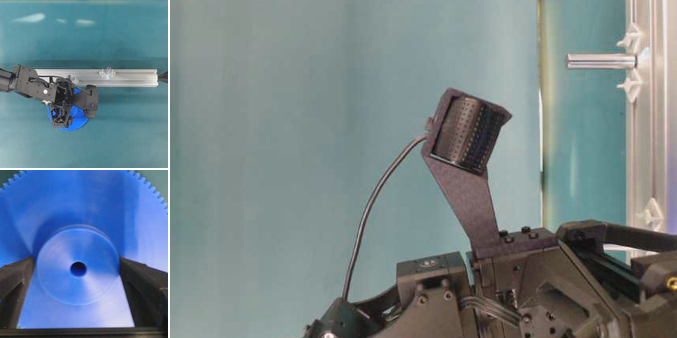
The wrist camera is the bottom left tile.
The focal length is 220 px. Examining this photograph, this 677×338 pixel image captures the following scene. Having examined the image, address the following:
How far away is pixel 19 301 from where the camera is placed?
144 mm

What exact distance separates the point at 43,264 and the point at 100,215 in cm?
5.6

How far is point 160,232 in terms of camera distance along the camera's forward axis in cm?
17.3

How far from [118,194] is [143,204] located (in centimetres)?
2.0

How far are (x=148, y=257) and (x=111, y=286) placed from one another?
37 mm

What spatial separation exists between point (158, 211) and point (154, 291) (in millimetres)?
83

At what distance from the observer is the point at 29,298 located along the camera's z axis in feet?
0.608

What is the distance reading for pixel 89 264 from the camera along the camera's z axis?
169 millimetres

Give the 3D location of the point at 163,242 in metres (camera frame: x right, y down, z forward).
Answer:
(0.063, -0.009, 0.176)

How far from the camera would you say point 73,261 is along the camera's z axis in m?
0.168

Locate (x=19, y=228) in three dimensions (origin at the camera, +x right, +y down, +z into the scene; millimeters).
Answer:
(-49, -19, 166)

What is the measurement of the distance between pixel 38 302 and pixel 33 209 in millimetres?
78

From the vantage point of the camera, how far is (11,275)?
12.9cm

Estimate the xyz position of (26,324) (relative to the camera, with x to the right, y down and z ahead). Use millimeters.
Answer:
(-51, 62, 196)

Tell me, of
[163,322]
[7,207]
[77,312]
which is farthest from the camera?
[77,312]

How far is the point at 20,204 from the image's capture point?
6.30 inches

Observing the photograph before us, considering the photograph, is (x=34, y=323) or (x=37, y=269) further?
(x=34, y=323)

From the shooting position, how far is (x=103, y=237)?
0.164 metres

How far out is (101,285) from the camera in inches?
6.92

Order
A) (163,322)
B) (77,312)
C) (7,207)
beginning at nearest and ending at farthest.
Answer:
(163,322)
(7,207)
(77,312)

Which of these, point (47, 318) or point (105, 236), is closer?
point (105, 236)

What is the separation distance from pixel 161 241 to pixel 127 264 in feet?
0.159

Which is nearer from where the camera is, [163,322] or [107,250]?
[163,322]
